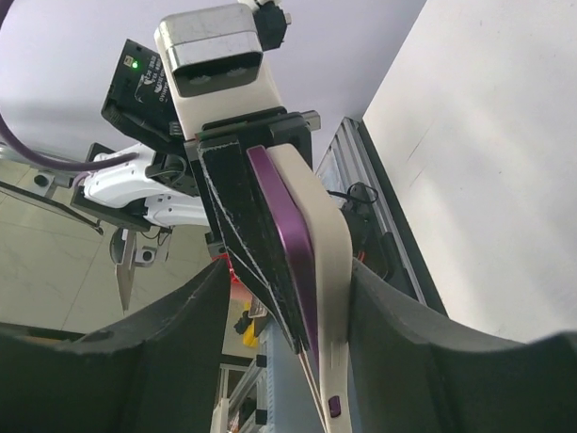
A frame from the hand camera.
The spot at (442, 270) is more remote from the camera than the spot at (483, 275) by 2.0 inches.
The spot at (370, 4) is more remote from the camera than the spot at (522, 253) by 13.3 inches.
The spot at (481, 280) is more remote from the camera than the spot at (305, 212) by 8.7 inches.
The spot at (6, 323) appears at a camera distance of 94.7 inches.
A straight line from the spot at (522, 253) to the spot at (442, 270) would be 3.7 inches long.
